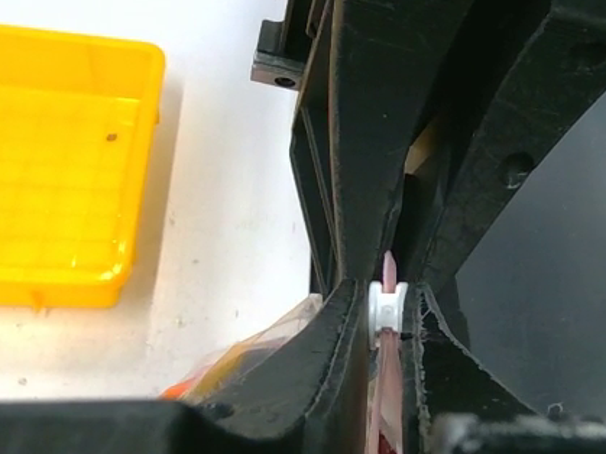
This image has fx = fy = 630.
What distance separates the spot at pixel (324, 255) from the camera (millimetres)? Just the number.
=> 182
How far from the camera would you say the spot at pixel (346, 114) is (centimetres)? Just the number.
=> 12.7
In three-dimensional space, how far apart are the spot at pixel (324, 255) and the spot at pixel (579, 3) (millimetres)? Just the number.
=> 102
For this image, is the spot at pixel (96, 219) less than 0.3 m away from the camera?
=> no
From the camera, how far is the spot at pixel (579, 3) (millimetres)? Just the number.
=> 102
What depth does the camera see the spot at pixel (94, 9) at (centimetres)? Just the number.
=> 69.0
